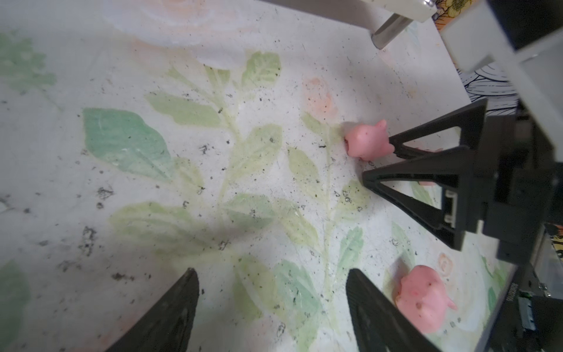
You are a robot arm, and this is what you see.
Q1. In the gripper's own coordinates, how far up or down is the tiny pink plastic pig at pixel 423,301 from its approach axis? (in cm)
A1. Shift 6.9 cm down.

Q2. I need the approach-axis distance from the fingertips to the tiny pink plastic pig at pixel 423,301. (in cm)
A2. 3.2 cm more.

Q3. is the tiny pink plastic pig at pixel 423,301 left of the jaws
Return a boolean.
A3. false

